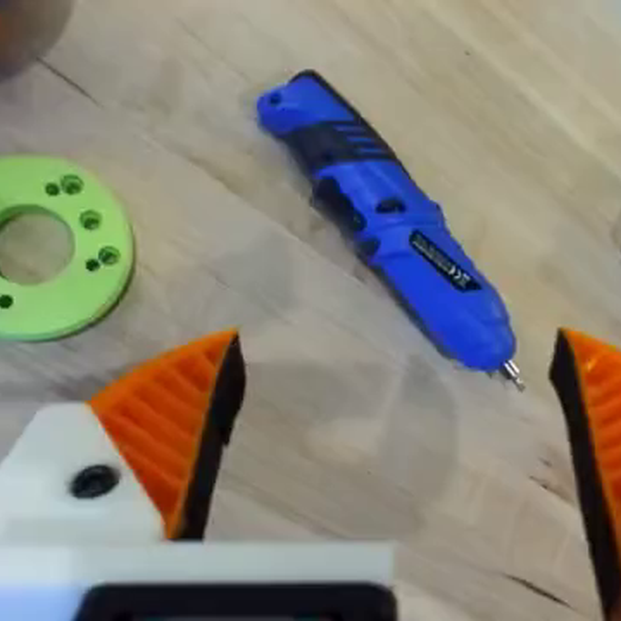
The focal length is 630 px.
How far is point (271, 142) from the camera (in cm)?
36.8
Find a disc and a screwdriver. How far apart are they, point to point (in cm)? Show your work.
Disc: pixel (25, 245), depth ≈ 30.7 cm
Screwdriver: pixel (390, 214), depth ≈ 35.0 cm
Difference across the image ≈ 17.9 cm
Depth difference = 35.0 − 30.7 = 4.3 cm
Straight-line distance = √(difference across the image² + depth difference²) = √(17.9² + 4.3²) = 18.4 cm
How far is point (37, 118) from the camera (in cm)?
32.0
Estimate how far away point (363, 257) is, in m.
0.382
